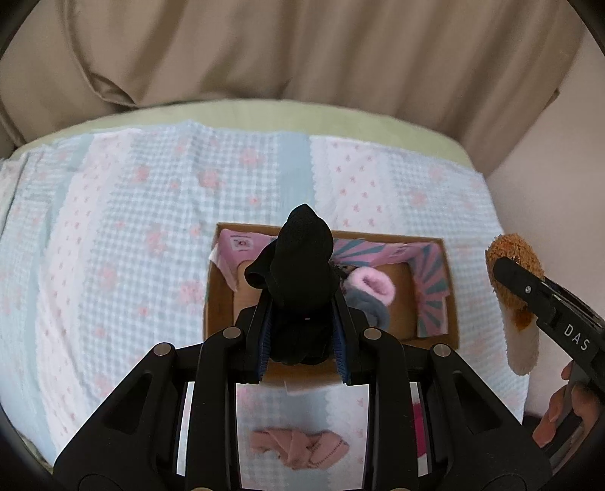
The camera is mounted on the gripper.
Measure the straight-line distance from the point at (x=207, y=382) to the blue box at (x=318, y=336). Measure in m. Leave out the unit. can't see any blue box
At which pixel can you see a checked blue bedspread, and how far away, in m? (x=114, y=246), 0.309 m
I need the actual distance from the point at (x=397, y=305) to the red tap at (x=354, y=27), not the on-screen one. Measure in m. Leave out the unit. not in this picture
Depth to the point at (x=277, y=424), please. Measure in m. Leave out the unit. 0.252
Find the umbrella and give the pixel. not in frame
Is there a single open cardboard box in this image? yes
